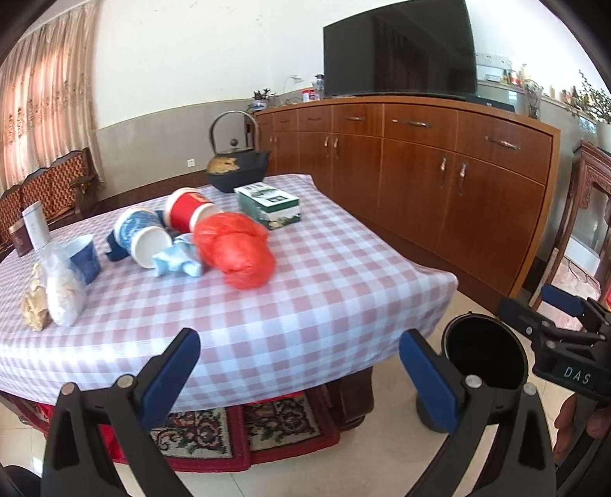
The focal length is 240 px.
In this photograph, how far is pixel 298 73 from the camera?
191.0 cm

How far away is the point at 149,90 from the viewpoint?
5.573 ft

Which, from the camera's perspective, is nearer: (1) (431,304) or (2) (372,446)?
(1) (431,304)

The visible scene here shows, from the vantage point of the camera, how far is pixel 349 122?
1.137 m

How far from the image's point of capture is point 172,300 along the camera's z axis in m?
0.203

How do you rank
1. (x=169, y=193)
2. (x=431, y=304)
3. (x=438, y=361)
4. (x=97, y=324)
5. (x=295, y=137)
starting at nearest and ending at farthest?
(x=438, y=361), (x=97, y=324), (x=431, y=304), (x=295, y=137), (x=169, y=193)

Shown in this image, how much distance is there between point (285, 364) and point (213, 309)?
3.20 inches

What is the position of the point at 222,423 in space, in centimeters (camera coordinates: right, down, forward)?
(-16.4, 34.6, 35.9)

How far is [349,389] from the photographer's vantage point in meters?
0.351

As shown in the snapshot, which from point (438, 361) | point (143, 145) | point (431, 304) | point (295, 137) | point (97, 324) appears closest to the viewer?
point (438, 361)

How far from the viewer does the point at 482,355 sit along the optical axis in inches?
17.45

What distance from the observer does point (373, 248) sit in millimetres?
277

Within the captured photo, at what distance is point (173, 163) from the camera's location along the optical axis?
2229mm

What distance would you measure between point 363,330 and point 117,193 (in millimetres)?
2840

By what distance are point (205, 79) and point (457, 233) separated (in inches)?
108.20

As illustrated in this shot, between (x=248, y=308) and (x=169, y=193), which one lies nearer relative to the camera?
(x=248, y=308)

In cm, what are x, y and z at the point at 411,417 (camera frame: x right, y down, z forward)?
(27.9, 42.5, 44.9)

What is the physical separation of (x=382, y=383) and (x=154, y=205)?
0.758m

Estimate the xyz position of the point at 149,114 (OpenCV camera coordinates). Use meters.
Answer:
(-1.626, -1.454, 1.826)

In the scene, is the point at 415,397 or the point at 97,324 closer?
the point at 97,324

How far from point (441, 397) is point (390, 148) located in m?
1.110

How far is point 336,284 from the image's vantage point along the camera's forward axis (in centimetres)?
22.0

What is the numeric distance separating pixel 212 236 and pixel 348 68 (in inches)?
65.82
